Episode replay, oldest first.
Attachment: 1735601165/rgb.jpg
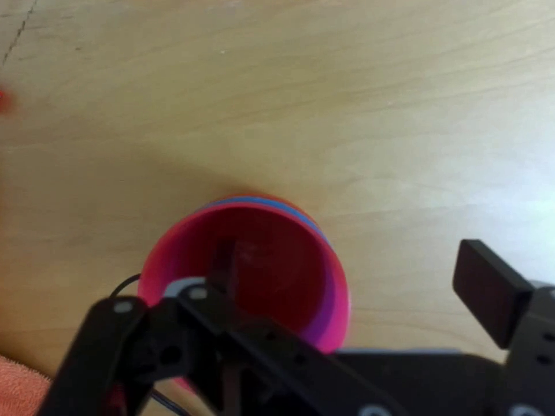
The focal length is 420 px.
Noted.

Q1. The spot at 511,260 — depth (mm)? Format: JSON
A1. {"result_mm": 270}

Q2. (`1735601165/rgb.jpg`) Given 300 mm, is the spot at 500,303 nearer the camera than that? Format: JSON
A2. {"result": true}

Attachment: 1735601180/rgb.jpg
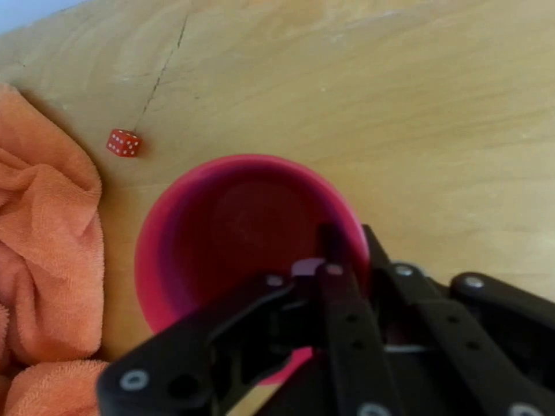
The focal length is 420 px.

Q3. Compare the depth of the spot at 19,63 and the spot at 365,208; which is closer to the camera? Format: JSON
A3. {"result": "spot at 365,208"}

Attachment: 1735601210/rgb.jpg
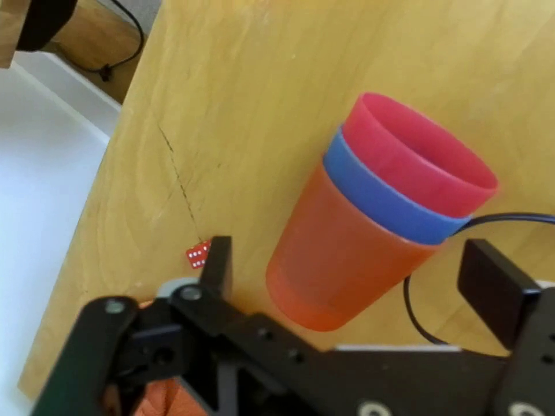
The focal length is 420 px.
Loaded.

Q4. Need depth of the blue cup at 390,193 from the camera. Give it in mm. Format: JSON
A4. {"result_mm": 179}

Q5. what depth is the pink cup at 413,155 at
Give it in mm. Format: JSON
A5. {"result_mm": 171}

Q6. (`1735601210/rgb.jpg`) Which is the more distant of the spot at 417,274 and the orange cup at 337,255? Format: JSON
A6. {"result": "spot at 417,274"}

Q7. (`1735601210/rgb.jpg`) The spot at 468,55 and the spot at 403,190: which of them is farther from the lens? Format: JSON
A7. {"result": "spot at 468,55"}

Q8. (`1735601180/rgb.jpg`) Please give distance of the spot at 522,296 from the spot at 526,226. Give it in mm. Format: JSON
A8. {"result_mm": 106}

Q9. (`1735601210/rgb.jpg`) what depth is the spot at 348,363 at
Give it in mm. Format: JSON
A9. {"result_mm": 86}

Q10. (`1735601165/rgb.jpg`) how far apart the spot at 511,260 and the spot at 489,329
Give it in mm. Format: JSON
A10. {"result_mm": 153}

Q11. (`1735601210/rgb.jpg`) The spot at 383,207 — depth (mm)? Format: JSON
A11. {"result_mm": 182}

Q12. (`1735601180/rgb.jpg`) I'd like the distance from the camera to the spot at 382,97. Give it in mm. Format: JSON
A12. {"result_mm": 232}

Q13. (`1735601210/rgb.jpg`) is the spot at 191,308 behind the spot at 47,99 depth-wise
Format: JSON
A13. {"result": false}

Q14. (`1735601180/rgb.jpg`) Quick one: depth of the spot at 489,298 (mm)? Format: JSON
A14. {"result_mm": 115}

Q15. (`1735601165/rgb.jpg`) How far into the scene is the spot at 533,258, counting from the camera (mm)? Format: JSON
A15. {"result_mm": 269}

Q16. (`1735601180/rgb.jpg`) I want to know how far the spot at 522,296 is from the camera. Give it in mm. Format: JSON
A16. {"result_mm": 117}

